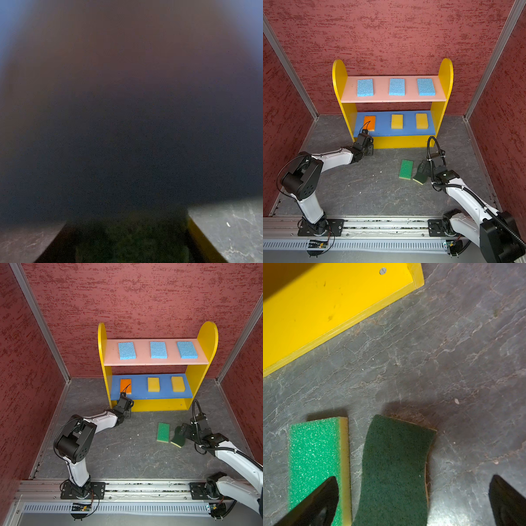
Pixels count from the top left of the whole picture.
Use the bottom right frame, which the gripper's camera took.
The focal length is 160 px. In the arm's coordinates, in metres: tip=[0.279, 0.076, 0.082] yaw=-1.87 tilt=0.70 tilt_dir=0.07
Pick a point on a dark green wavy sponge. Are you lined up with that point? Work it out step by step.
Dark green wavy sponge: at (394, 473)
Where the gripper would land if lowered vertically: (425, 466)
Gap right in the image ~ -0.029 m
Gap up in the image ~ -0.006 m
Image right, in the arm's axes = (cos(yaw), sin(yaw)) = (cos(-1.87), sin(-1.87)) = (-0.295, -0.956)
Image up, in the arm's axes = (-sin(yaw), cos(yaw)) = (0.956, -0.295)
Move = gap right * image right + gap up * image up = -0.029 * (-0.295, -0.956) + (-0.006) * (0.956, -0.295) = (0.003, 0.029) m
Goal = tip + move = (0.279, 0.076) + (0.003, 0.029) = (0.282, 0.105) m
Length of the move = sqrt(0.003**2 + 0.029**2) = 0.029 m
Lined up (within 0.02 m)? 0.029 >= 0.02, so no
